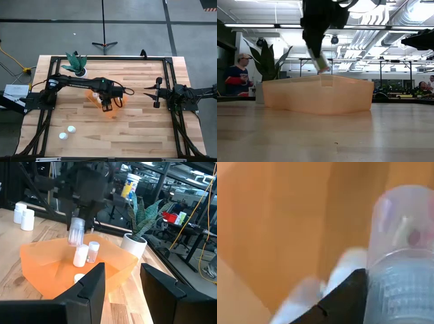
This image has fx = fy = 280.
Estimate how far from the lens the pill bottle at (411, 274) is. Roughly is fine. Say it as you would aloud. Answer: Four inches.
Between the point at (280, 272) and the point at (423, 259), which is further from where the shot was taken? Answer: The point at (280, 272).
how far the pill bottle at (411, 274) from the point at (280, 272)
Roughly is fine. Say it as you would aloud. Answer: Seven inches.
